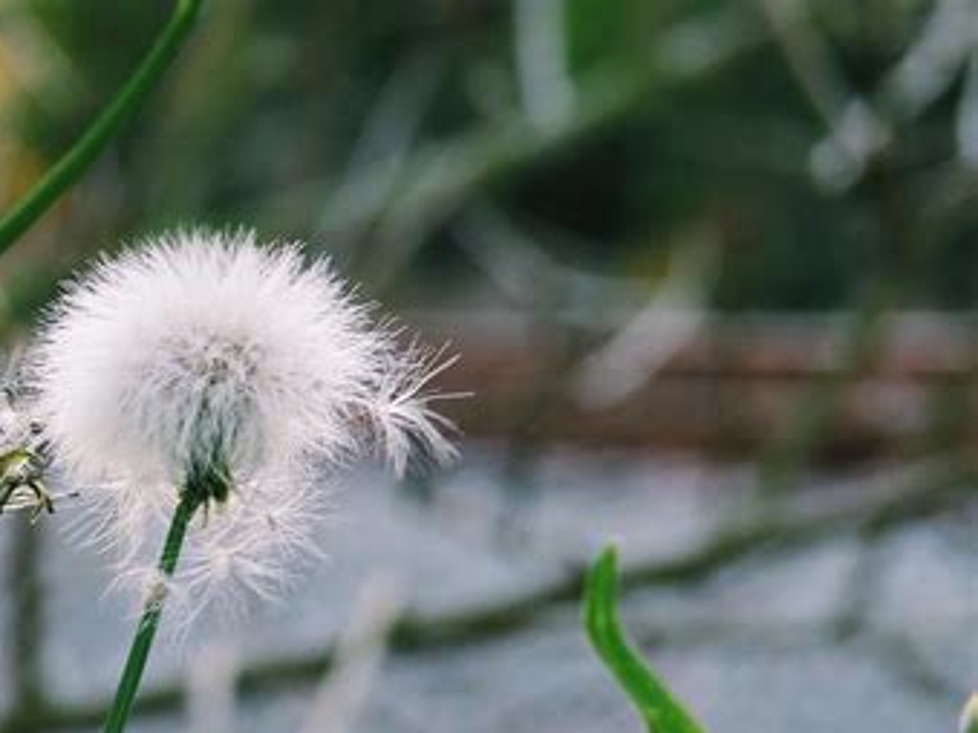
- What's the distance from my viewpoint to the dandelion seed located at column 223, row 402?
[1] 603 millimetres [2] 2683 millimetres [3] 286 millimetres [4] 1272 millimetres
- [3] 286 millimetres
- What's the distance from my viewpoint to the spot at column 174, row 278?
[1] 442 millimetres [2] 300 millimetres
- [2] 300 millimetres
- What's the distance from my viewpoint to the spot at column 145, row 515?
[1] 197 millimetres [2] 300 millimetres [3] 129 millimetres
- [2] 300 millimetres
- What's the distance from my viewpoint to the spot at column 148, row 269?
[1] 302 millimetres [2] 651 millimetres [3] 443 millimetres
- [1] 302 millimetres
- What's the distance from my viewpoint to the spot at column 79, row 376?
[1] 456 millimetres [2] 709 millimetres [3] 294 millimetres
- [3] 294 millimetres
